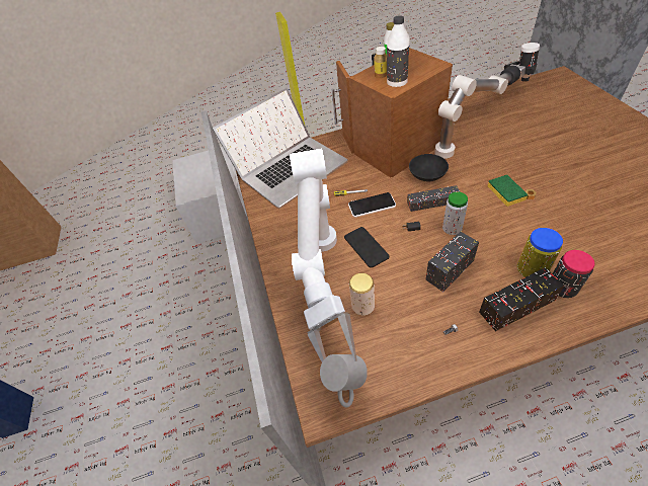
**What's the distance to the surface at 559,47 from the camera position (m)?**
~2.11 m

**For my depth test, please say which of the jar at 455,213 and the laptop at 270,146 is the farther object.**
the laptop

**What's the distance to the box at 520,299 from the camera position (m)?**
~1.01 m

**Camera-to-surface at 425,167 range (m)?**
~1.49 m

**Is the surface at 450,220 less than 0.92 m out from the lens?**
no

